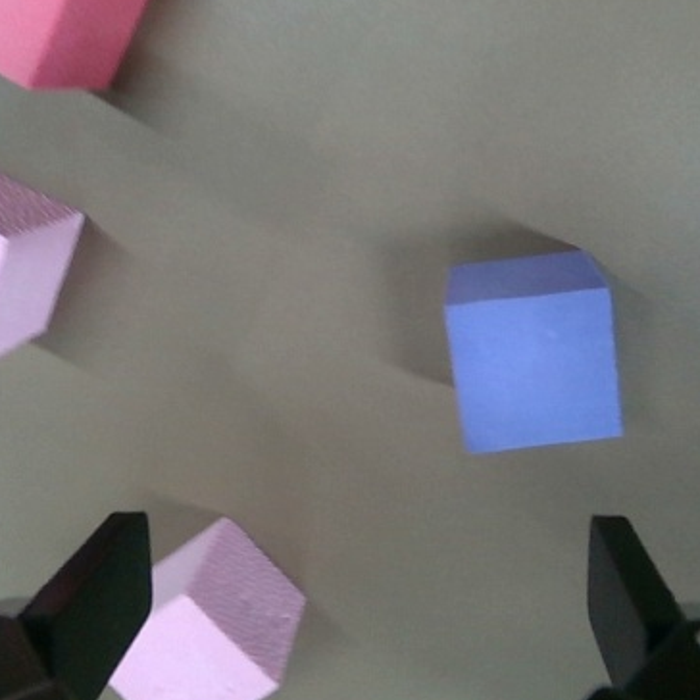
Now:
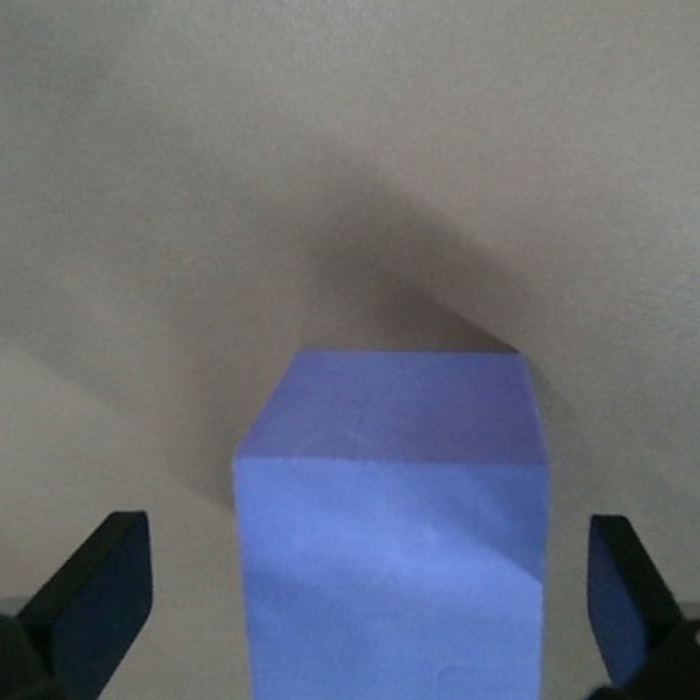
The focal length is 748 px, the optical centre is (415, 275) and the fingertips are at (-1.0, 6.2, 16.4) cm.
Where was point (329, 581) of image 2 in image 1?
[501, 368]
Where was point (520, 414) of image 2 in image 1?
[588, 271]
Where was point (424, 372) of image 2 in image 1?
[530, 263]
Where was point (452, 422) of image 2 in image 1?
[552, 279]
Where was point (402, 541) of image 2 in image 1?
[537, 340]
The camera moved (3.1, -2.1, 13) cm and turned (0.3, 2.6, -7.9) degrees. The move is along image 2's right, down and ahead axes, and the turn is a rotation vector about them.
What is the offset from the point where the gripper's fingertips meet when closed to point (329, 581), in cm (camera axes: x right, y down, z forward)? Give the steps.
In image 1: (501, 368)
Lens distortion: small
Corrected for the turn = (501, 368) rotated by (-0.3, -2.6, 7.9) degrees = (453, 380)
Disparity in y = 380 - 581 = -201 px
Pixels from centre = 380 - 275 = 105 px
Depth = (focal length × move down - pixels from centre × move ahead) / disparity = (748 × (-2.1) - 105 × 13) / (-201) = (-1570.8 - 1365) / (-201) = -2935.8 / (-201) = 14.6 cm
Right of the camera = (x - centre x) × depth / focal length = (329 - 415) × 14.6 / 748 = -1.7 cm
Down from the camera = (y - centre y) × depth / focal length = (581 - 275) × 14.6 / 748 = 6.0 cm
Offset = (right, down, depth) - fingertips = (-1.7, 6.0, 14.6) - (-1.0, 6.2, 16.4) = (-0.7, -0.2, -1.8) cm
Would the fingertips close on that exact spot? yes
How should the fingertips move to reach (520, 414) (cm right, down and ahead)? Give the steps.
In image 1: (588, 271)
Lens distortion: small
Corrected for the turn = (588, 271) rotated by (-0.3, -2.6, 7.9) degrees = (551, 296)
Disparity in y = 296 - 414 = -118 px
Pixels from centre = 296 - 275 = 21 px
Depth = (focal length × move down - pixels from centre × move ahead) / disparity = (748 × (-2.1) - 21 × 13) / (-118) = (-1570.8 - 273) / (-118) = -1843.8 / (-118) = 15.6 cm
Right of the camera = (x - centre x) × depth / focal length = (520 - 415) × 15.6 / 748 = 2.2 cm
Down from the camera = (y - centre y) × depth / focal length = (414 - 275) × 15.6 / 748 = 2.9 cm
Offset = (right, down, depth) - fingertips = (2.2, 2.9, 15.6) - (-1.0, 6.2, 16.4) = (3.2, -3.3, -0.8) cm
Would the fingertips close on that exact spot? no
